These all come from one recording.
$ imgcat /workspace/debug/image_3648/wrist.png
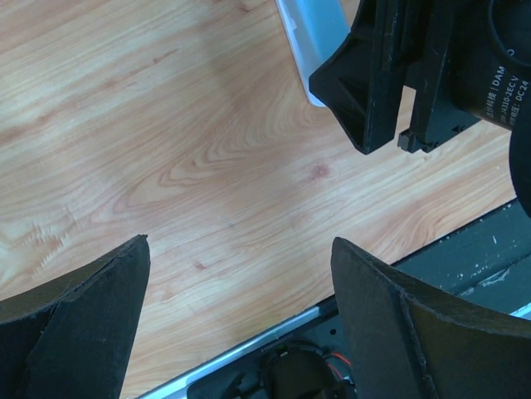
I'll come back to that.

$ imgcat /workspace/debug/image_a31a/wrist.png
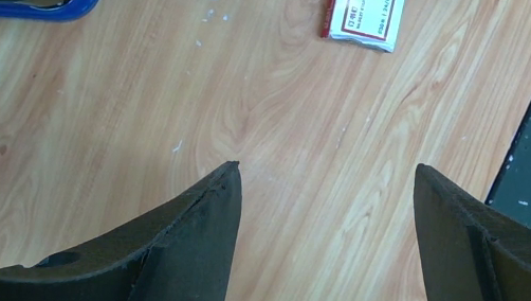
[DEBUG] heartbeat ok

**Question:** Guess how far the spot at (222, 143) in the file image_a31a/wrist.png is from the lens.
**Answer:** ~0.243 m

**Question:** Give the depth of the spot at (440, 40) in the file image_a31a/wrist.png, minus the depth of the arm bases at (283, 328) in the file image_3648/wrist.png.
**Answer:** -0.085 m

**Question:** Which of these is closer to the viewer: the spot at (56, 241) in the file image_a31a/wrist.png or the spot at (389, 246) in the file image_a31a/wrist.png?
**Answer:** the spot at (56, 241) in the file image_a31a/wrist.png

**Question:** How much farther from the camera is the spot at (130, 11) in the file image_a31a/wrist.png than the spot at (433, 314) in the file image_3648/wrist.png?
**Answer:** 0.141 m

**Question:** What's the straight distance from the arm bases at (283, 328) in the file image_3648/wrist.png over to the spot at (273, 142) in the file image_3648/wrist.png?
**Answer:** ~0.175 m

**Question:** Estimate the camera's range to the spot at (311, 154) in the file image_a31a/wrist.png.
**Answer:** ~0.255 m

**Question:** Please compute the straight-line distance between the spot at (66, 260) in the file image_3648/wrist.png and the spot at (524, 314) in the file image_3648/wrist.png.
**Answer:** ~0.459 m

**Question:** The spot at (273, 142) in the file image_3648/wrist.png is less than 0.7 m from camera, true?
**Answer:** yes

